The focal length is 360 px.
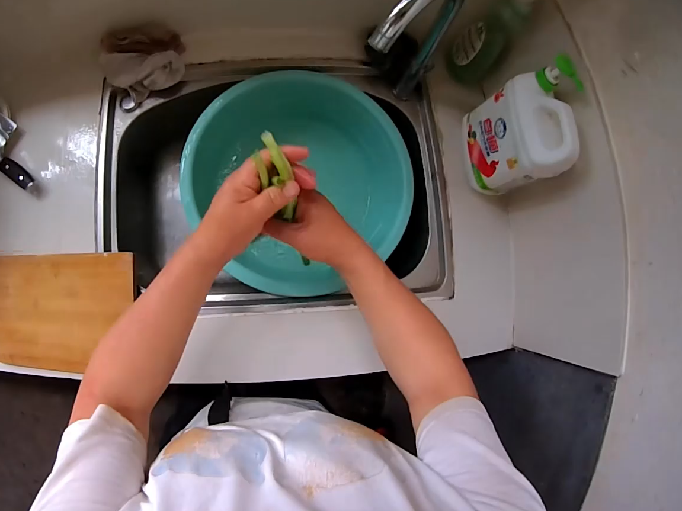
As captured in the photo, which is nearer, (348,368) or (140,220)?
(348,368)

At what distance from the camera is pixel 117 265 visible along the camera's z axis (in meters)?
0.47

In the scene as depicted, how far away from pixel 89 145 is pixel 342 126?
0.44 m

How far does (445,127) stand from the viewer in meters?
0.62

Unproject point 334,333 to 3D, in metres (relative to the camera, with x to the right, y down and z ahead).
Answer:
(-0.008, 0.118, 0.549)

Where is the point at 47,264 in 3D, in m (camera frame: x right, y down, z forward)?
(-0.460, 0.015, 0.438)

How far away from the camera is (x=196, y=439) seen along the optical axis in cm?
27.7

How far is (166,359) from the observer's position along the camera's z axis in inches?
12.84

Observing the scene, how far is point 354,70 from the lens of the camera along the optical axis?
0.59 m

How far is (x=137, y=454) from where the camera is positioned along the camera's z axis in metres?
0.25

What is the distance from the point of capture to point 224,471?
0.785ft

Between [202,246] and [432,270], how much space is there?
0.41 meters

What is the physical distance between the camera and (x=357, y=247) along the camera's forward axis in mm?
405

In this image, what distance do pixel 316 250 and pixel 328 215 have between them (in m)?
0.04

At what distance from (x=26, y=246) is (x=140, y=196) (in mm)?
268

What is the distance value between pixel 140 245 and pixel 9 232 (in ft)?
0.94

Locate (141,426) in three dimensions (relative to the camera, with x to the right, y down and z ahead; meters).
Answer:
(-0.193, 0.177, 0.296)

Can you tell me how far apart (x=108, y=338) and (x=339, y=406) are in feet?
3.95

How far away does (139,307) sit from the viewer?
305mm
